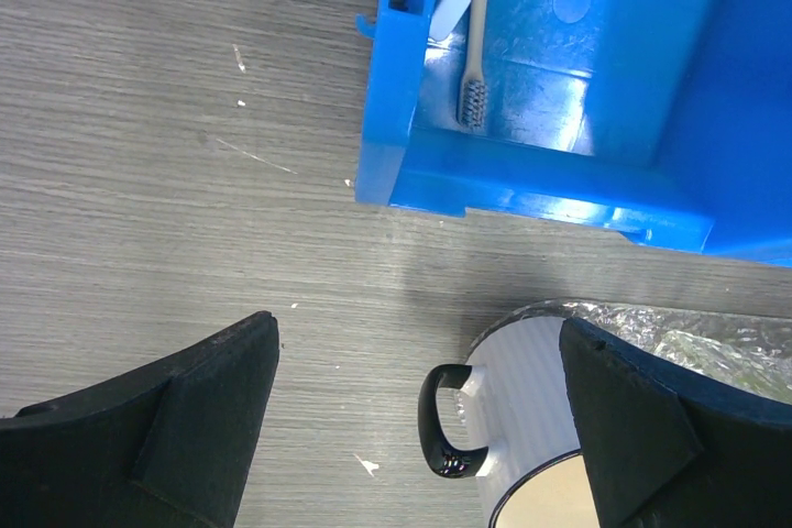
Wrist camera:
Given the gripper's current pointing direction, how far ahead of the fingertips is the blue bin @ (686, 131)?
9.5 cm ahead.
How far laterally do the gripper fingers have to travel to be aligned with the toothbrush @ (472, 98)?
2.2 cm right, approximately.
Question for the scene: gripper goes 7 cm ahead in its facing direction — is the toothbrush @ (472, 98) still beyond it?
yes
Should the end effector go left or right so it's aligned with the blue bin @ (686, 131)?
For the blue bin @ (686, 131), it's right.
